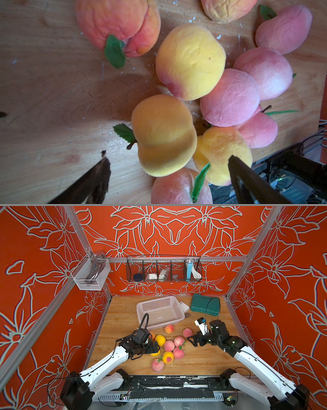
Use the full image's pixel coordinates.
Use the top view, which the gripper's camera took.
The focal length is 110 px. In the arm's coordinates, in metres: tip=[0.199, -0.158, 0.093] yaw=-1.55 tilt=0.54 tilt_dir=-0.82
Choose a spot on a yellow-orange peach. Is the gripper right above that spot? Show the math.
Yellow-orange peach: pixel (164, 134)
Spot straight below the gripper: (161, 157)
Gap right in the picture ≈ 0.004 m
Gap up in the picture ≈ 0.019 m
Picture right, in the arm's axes = (cos(yaw), sin(yaw)) = (cos(-1.55), sin(-1.55)) = (0.021, -1.000)
Picture up, in the arm's axes = (-sin(yaw), cos(yaw)) = (1.000, 0.021)
Move = gap right × picture right + gap up × picture up = 0.004 × (0.021, -1.000) + 0.019 × (1.000, 0.021) = (0.019, -0.004) m
New position = tip + move = (0.199, -0.158) + (0.019, -0.004) = (0.218, -0.162) m
Distance to move = √(0.019² + (-0.004)²) = 0.019 m
Lined up (within 0.02 m)? 0.019 < 0.02, so yes
